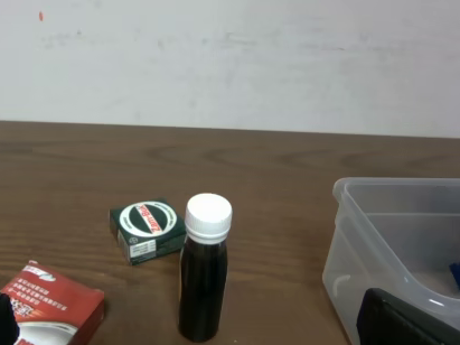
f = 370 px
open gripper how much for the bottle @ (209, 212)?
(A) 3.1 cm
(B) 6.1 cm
(A)
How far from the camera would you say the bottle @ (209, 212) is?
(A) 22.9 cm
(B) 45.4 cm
(A)
